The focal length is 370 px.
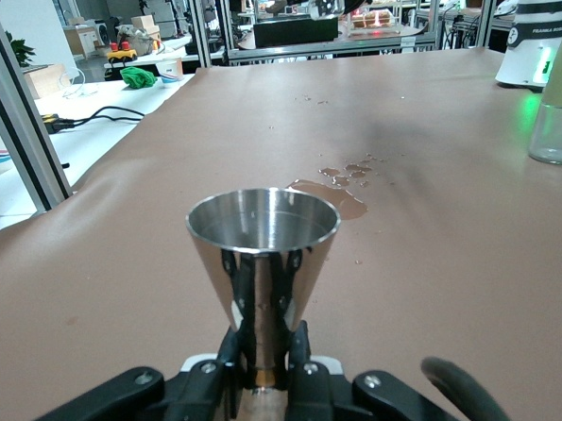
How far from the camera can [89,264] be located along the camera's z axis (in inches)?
16.93

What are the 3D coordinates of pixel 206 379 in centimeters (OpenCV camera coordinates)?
(-2.3, 5.2, 11.2)

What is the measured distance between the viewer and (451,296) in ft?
1.09

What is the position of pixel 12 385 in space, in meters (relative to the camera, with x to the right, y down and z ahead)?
(-0.216, 0.141, 0.297)

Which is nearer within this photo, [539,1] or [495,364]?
[495,364]

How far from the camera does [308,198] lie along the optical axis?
5.10 inches

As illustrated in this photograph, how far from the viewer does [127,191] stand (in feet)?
1.96

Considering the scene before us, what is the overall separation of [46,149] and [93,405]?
0.52 metres

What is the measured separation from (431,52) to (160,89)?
109.0cm

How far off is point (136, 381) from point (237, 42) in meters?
2.40

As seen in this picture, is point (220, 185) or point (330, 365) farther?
point (220, 185)

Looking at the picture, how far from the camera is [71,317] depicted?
0.36 meters

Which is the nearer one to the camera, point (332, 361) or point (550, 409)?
point (332, 361)

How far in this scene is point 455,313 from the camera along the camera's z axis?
12.40 inches

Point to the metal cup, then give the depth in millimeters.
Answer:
(263, 254), 100 millimeters

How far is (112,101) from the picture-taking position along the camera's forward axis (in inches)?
48.90

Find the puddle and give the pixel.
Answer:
[331, 187]

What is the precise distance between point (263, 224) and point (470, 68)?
129.8 cm

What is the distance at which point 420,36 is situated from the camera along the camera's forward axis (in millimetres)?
2047
